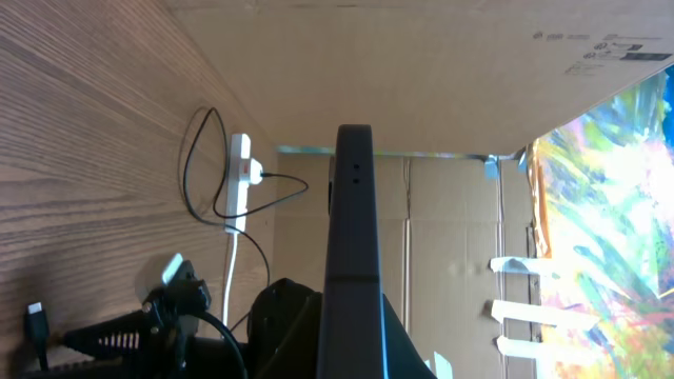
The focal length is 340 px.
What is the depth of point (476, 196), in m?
1.15
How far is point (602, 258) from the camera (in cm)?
111.7
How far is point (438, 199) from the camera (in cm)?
114.9
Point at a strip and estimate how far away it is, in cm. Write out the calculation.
Position in the image: (507, 310)
Edge pixels: (492, 310), (597, 323)
Size in pixels = sqrt((597 - 492)^2 + (323 - 310)^2) = 106 px
Real size ≈ 33.9 cm
Depth = focal length * real size / size in pixels = 340 * 33.9 / 106 = 108.7 cm
